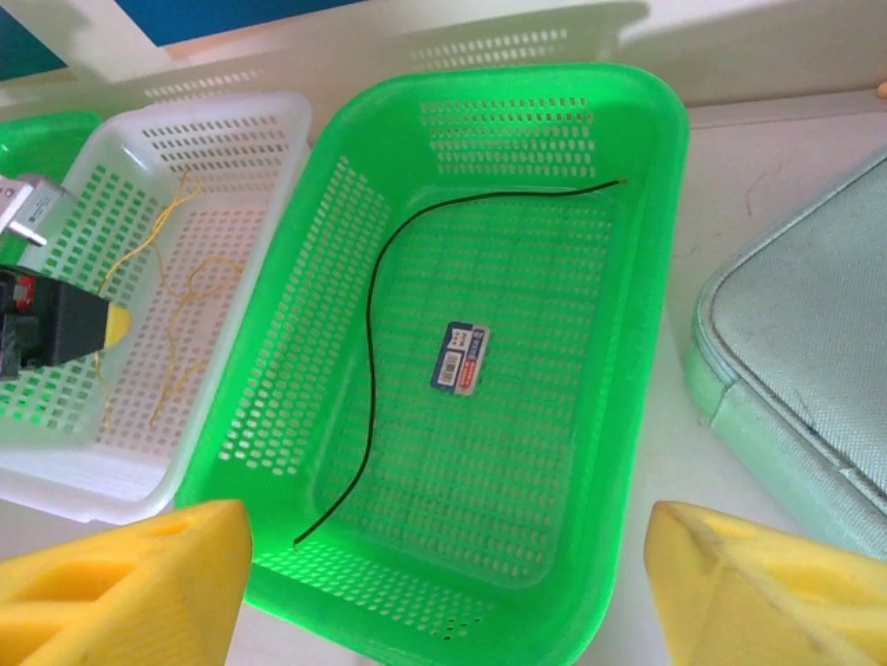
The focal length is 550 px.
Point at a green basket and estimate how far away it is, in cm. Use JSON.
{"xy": [469, 551], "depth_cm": 35.6}
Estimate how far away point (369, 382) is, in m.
0.431
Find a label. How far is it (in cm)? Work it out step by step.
Position in the image: (460, 357)
Opposite edges: (451, 391), (469, 324)
Apparent span = sqrt((469 - 451)^2 + (391 - 324)^2) = 69 px
True span: about 5.3 cm
Depth = focal length * true span / apparent span = 550 * 5.3 / 69 = 42.2 cm
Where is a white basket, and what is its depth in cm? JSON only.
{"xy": [81, 471], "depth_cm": 43.4}
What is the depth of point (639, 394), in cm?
26.6
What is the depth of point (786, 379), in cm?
25.5
